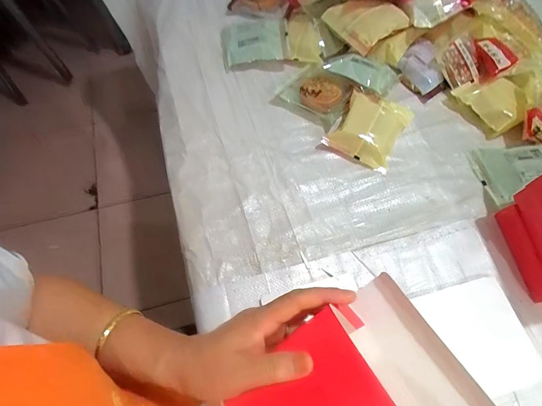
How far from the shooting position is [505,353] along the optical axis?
39.2 cm

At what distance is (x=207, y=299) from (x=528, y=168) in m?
0.49

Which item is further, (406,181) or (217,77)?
(217,77)

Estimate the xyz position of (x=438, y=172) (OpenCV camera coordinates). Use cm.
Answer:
(26.2, -4.7, 51.2)

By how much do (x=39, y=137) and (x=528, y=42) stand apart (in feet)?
5.82

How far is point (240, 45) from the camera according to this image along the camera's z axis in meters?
0.59

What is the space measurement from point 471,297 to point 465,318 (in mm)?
30

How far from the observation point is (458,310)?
1.379 ft

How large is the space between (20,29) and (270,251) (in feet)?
5.07

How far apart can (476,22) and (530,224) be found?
1.275 feet

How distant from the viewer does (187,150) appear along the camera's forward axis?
0.54m

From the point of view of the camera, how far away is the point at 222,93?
63.2 cm

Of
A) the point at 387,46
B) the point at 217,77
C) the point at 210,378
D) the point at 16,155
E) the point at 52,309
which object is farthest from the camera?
the point at 16,155

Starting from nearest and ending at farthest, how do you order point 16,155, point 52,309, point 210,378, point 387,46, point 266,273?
point 210,378 < point 52,309 < point 266,273 < point 387,46 < point 16,155

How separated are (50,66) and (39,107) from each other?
0.19 m

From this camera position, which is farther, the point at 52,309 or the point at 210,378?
the point at 52,309

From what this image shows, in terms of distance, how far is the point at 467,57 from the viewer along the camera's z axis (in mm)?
547

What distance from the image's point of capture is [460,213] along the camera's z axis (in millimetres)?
478

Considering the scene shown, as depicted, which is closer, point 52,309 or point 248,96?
point 52,309

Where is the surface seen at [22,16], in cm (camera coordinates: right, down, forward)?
(-97.2, -72.9, 131.9)

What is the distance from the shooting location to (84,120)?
58.36 inches

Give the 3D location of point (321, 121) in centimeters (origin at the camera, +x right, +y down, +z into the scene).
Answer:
(8.7, -13.9, 56.0)

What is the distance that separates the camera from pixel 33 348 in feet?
0.67
